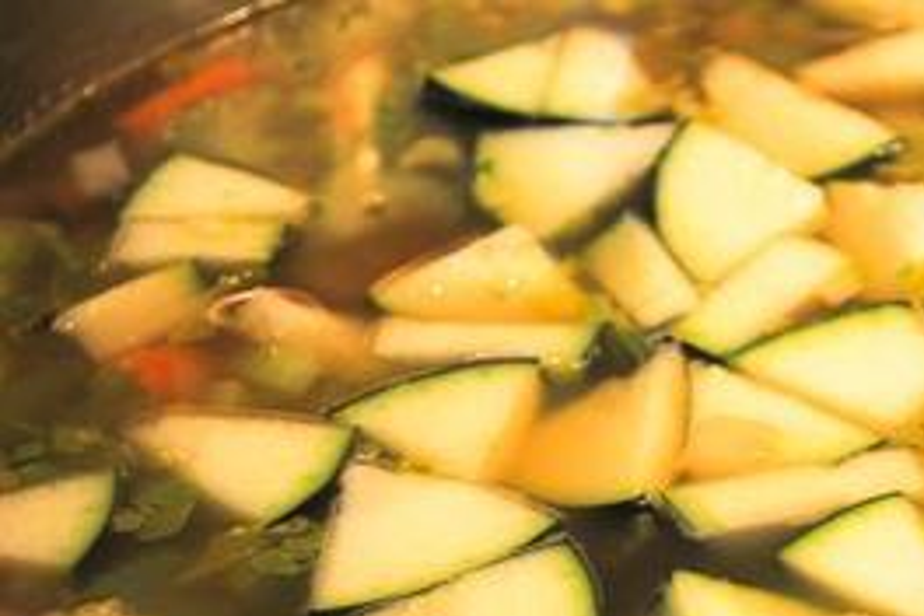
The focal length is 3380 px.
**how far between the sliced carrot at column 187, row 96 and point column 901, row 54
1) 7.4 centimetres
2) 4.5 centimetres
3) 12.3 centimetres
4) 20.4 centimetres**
3) 12.3 centimetres

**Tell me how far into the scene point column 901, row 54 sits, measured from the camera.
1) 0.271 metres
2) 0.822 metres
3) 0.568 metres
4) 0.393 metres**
3) 0.568 metres

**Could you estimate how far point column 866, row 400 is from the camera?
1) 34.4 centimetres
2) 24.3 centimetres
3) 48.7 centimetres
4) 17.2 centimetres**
3) 48.7 centimetres

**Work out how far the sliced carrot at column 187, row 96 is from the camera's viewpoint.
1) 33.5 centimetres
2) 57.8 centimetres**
2) 57.8 centimetres

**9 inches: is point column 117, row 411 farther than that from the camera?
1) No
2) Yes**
2) Yes

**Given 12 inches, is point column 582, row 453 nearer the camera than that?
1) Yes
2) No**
2) No

